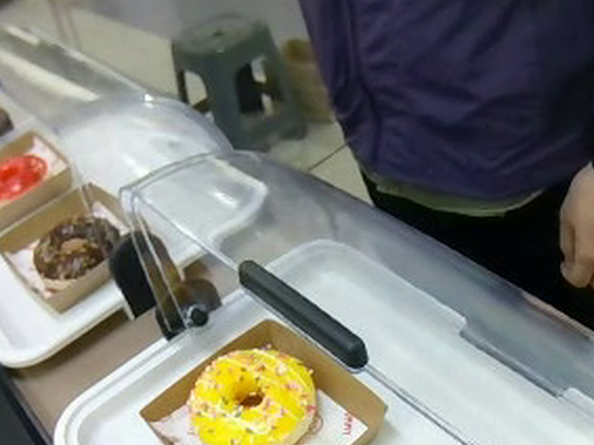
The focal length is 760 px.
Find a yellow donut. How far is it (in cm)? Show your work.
Pixel: (255, 399)
Edge pixels: (189, 405), (315, 405)
Size in pixels = 315 − 189 = 126 px
Real size ≈ 9.3 cm
Depth = focal length × real size / size in pixels = 760 × 9.3 / 126 = 56.1 cm
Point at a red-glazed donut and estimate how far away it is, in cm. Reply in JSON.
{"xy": [11, 175], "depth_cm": 85.2}
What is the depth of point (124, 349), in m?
0.656
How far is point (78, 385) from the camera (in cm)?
63.7
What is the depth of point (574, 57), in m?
0.570
